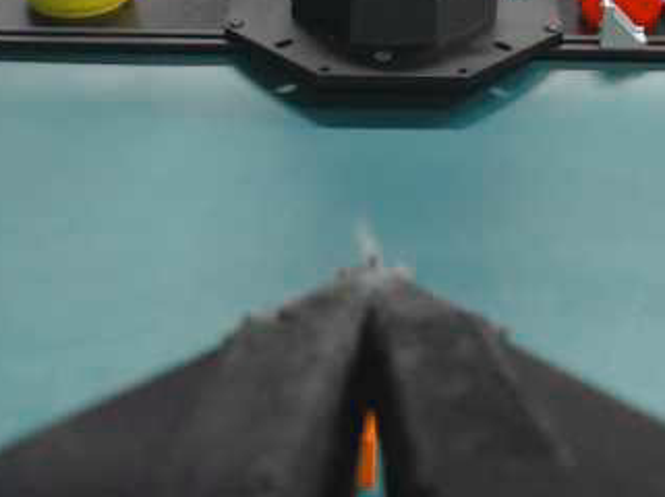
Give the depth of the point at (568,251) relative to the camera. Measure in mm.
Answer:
621 mm.
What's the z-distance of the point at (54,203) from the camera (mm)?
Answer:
662 mm.
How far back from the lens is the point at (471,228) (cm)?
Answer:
63.8 cm.
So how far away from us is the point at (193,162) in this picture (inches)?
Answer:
27.5 in.
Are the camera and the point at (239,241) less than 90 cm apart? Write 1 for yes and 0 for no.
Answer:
1
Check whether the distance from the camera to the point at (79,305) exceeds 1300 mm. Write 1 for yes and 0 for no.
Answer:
0
